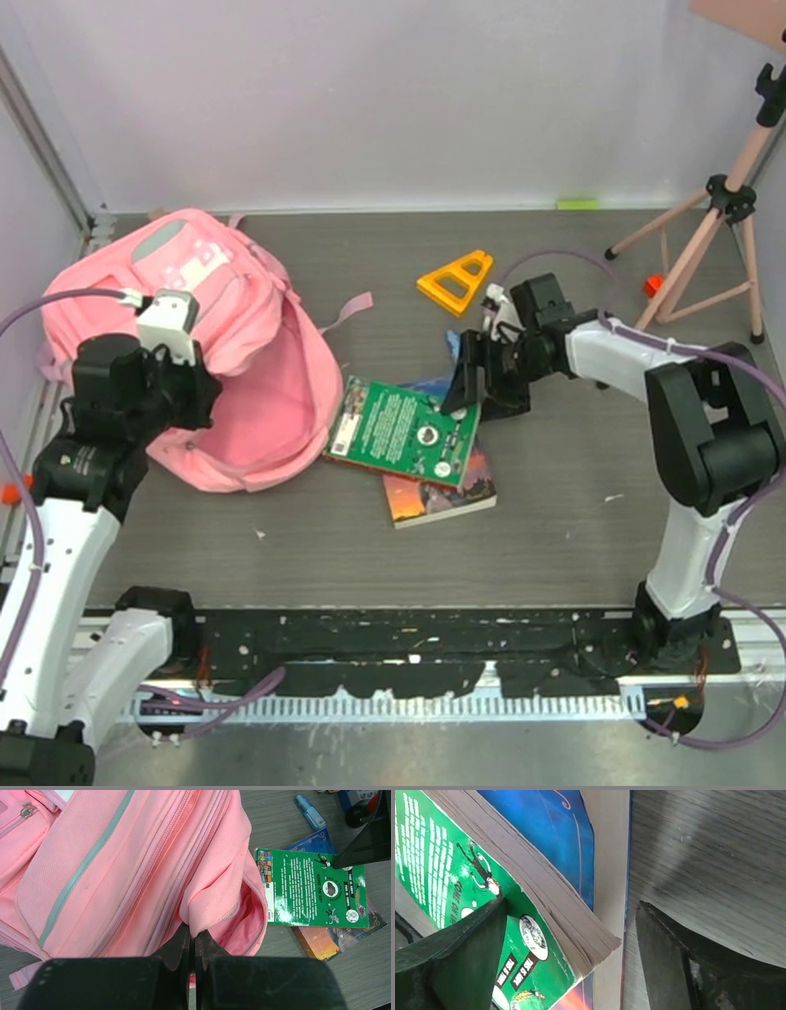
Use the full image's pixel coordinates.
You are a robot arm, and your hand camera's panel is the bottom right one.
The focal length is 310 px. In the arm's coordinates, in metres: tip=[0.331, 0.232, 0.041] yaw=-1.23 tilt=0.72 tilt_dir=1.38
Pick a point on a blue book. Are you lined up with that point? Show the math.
Blue book: pixel (546, 812)
Going straight down, the gripper lands at: (569, 905)
Offset right in the image ~ -0.012 m
Offset up in the image ~ 0.045 m
Image right, in the arm's axes = (cos(yaw), sin(yaw)) = (cos(-1.23), sin(-1.23)) = (0.334, -0.942)
Image up, in the arm's axes = (-sin(yaw), cos(yaw)) = (0.942, 0.334)
Move = offset right * image right + offset up * image up = -0.012 * (0.334, -0.942) + 0.045 * (0.942, 0.334) = (0.038, 0.026) m
Goal = tip + move = (0.331, 0.232) + (0.038, 0.026) = (0.369, 0.258) m
Length of the move = sqrt(0.038**2 + 0.026**2) = 0.046 m
Lined up (within 0.02 m)? 0.046 >= 0.02, so no
